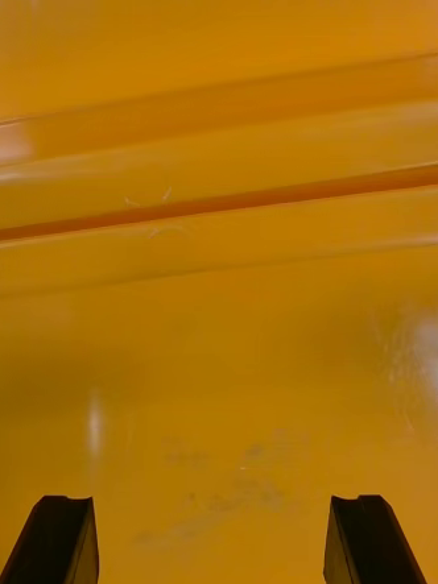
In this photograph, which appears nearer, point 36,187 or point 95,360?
point 36,187

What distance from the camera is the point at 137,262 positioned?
0.128 m

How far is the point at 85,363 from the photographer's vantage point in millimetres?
216

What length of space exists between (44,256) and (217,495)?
164 mm

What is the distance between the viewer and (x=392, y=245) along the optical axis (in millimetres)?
126

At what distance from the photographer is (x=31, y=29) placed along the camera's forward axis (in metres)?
0.162

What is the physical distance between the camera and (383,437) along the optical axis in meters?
0.235

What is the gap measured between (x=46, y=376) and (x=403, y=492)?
0.171 meters

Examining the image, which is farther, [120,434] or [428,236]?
[120,434]

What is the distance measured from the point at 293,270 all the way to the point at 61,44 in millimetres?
114

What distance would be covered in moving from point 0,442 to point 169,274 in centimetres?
15.1

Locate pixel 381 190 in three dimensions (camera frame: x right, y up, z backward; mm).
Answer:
(38, 24, -121)

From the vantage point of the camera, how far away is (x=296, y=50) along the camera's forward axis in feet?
0.546

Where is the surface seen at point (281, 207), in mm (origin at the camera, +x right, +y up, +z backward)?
(15, 20, -122)

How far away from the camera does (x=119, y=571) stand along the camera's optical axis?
0.268m

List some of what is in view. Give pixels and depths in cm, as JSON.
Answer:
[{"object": "orange bin floor", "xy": [226, 365], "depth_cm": 21.8}]

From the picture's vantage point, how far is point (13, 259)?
0.417 ft

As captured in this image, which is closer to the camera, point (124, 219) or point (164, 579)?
point (124, 219)
